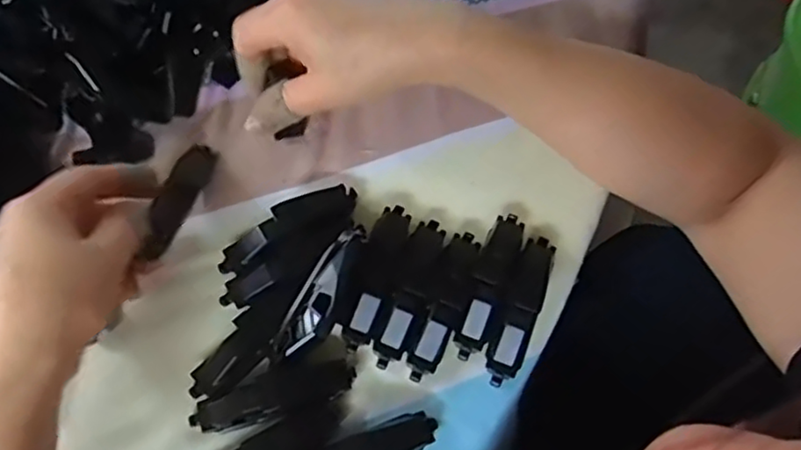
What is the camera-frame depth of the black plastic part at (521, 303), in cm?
34.6
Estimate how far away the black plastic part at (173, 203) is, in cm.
36.0
